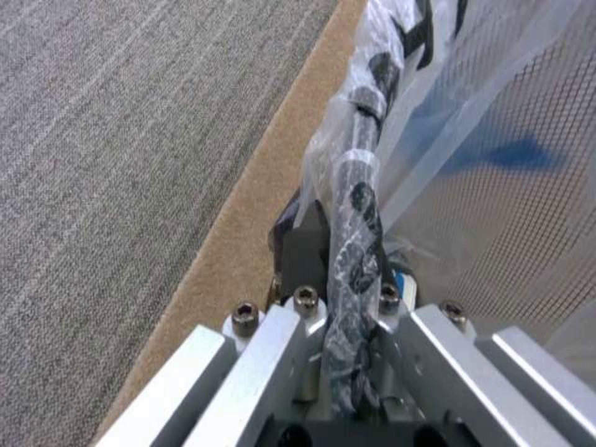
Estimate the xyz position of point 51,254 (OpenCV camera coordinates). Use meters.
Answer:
(-0.323, 0.027, 0.392)

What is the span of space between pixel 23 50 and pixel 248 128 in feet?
1.191

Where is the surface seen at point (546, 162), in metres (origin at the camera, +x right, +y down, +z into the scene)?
(0.149, -0.029, 0.181)

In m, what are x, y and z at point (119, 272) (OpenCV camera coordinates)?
(-0.238, 0.045, 0.400)

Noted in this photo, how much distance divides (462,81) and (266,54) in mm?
438

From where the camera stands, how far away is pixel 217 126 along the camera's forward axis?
49.0cm

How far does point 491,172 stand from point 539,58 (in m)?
0.058

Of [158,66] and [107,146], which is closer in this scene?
[107,146]

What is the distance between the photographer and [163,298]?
0.401 metres

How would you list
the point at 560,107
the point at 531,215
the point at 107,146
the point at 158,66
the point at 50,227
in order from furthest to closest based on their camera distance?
the point at 158,66, the point at 107,146, the point at 50,227, the point at 531,215, the point at 560,107

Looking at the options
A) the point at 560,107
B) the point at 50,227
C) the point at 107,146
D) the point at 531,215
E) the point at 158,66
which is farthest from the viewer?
the point at 158,66

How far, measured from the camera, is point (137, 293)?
0.396m

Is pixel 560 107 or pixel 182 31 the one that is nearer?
pixel 560 107

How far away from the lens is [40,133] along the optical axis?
1.440 ft

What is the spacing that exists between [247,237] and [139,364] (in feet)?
0.590

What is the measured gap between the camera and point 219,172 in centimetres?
46.8

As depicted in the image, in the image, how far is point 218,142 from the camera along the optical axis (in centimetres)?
48.2

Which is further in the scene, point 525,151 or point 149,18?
point 149,18

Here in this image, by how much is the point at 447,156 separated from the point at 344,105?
126 millimetres

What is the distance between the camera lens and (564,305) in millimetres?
184

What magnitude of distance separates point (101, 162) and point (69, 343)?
0.193 meters

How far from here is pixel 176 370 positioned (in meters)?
0.076

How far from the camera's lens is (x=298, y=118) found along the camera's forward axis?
1.678ft
